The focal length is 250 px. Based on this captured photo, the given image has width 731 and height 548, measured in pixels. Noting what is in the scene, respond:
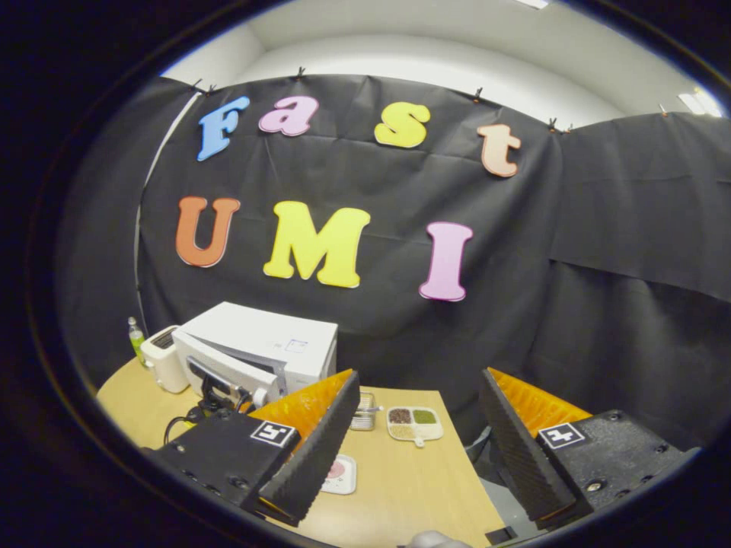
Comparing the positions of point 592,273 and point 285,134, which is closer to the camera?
point 592,273

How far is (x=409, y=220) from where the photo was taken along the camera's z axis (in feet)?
2.667

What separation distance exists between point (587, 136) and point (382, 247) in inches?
42.13

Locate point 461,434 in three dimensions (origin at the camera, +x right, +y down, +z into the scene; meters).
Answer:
(0.452, 0.975, 0.958)

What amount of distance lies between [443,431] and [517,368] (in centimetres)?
57.8

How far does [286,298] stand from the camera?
33.40 inches

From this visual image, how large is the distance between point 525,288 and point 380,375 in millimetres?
706

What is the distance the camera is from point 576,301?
0.642 meters

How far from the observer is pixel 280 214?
0.814 meters

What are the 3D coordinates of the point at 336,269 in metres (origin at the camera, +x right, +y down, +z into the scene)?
(-0.100, -0.019, 0.847)

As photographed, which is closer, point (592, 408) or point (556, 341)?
point (592, 408)

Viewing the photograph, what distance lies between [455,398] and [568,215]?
1.033m

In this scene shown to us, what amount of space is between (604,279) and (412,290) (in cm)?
70.1

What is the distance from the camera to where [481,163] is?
766 mm

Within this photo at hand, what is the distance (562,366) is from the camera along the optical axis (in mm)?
634

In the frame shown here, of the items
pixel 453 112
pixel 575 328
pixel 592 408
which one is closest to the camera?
pixel 592 408

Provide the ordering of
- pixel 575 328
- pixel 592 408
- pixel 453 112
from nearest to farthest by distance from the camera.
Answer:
pixel 592 408, pixel 575 328, pixel 453 112

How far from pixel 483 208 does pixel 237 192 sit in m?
0.899

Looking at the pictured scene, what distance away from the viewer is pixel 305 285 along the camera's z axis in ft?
2.787

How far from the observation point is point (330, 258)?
84.4cm

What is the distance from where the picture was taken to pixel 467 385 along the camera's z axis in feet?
2.926

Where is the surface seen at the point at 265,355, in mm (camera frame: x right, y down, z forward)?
(-239, 204, 503)
